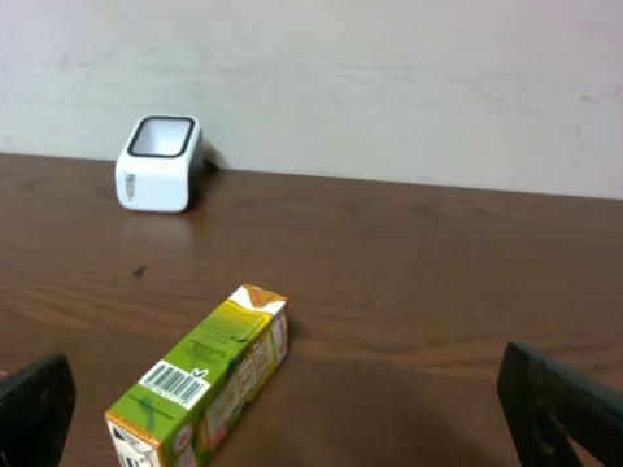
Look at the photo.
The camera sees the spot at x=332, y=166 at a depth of 0.60 metres.
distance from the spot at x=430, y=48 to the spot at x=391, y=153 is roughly 0.14 metres
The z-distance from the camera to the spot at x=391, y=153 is 0.58 metres.
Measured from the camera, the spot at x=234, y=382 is 0.25 metres away.
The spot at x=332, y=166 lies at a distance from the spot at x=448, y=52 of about 0.20 metres.
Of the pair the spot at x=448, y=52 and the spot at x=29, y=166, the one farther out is the spot at x=29, y=166.
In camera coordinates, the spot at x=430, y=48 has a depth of 0.51 metres.
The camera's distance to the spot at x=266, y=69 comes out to 0.54 metres.
